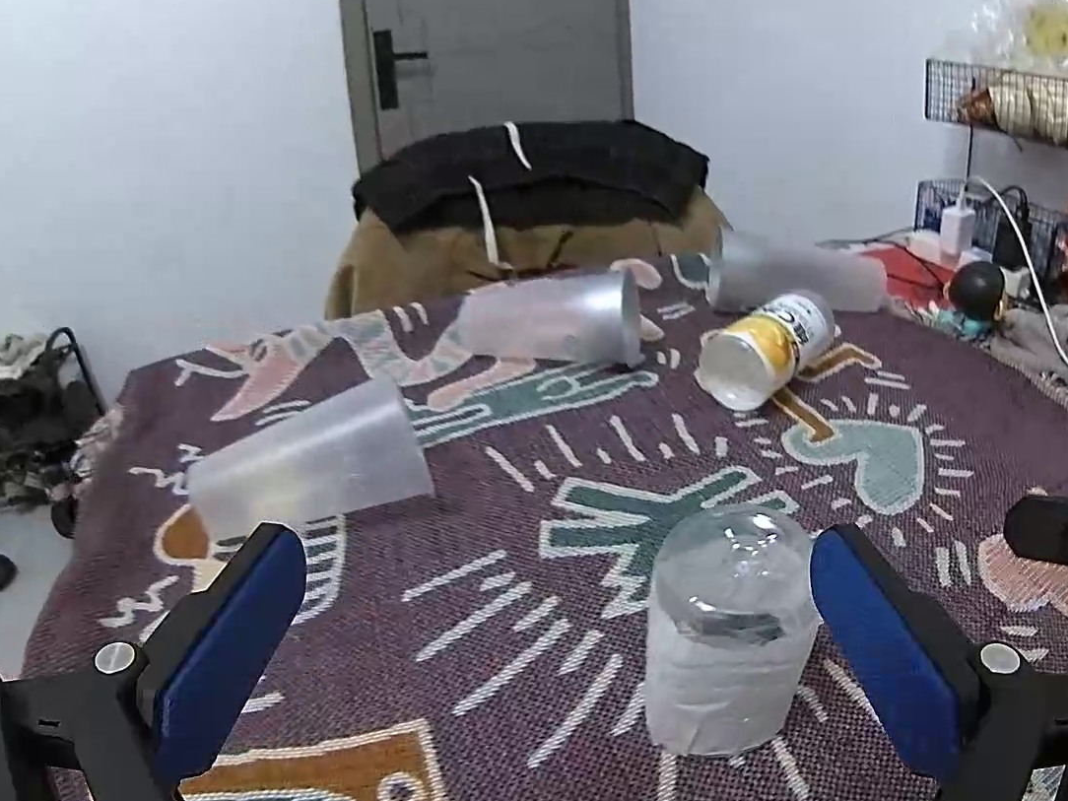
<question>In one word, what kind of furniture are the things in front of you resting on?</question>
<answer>Table</answer>
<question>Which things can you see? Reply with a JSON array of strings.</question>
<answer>["translucent plastic cups", "container with a yellow and white label", "clear-ended container with a white wrap", "patterned purple cloth", "chair with dark fabric over it", "grey door", "wire baskets", "white charger and cable", "blue-padded gripper fingers"]</answer>
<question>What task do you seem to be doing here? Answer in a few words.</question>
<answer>Picking up or sorting containers</answer>
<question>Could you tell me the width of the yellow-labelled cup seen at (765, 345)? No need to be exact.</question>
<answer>approximately 6 centimeters</answer>
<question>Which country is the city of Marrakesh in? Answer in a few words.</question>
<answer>Morocco</answer>
